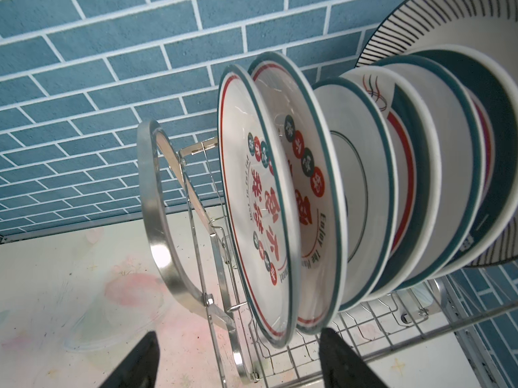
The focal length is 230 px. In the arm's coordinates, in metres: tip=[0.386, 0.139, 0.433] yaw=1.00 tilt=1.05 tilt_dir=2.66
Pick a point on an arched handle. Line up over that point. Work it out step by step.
Arched handle: at (153, 210)
Spot straight below the gripper: (266, 363)
Offset right in the image: about -0.057 m
Offset up in the image: about 0.072 m
Image right, in the arm's axes = (cos(yaw), sin(yaw)) = (cos(1.00), sin(1.00)) = (0.540, 0.841)
Image up, in the arm's axes = (-sin(yaw), cos(yaw)) = (-0.841, 0.540)
Move = offset right * image right + offset up * image up = -0.057 * (0.540, 0.841) + 0.072 * (-0.841, 0.540) = (-0.091, -0.009) m
Target = tip + move = (0.386, 0.139) + (-0.091, -0.009) = (0.295, 0.130) m
Length of the move = sqrt((-0.091)^2 + (-0.009)^2) = 0.091 m
Already lined up (within 0.02 m)? 0.091 >= 0.02, so no
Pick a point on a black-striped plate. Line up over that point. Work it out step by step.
Black-striped plate: at (467, 21)
Spot straight below the gripper: (266, 363)
Offset right in the image: about 0.165 m
Offset up in the image: about 0.180 m
Image right, in the arm's axes = (cos(yaw), sin(yaw)) = (cos(1.00), sin(1.00)) = (0.540, 0.841)
Image up, in the arm's axes = (-sin(yaw), cos(yaw)) = (-0.841, 0.540)
Move = offset right * image right + offset up * image up = 0.165 * (0.540, 0.841) + 0.180 * (-0.841, 0.540) = (-0.062, 0.236) m
Target = tip + move = (0.386, 0.139) + (-0.062, 0.236) = (0.324, 0.375) m
Length of the move = sqrt((-0.062)^2 + 0.236^2) = 0.244 m
Already lined up (within 0.02 m)? 0.244 >= 0.02, so no
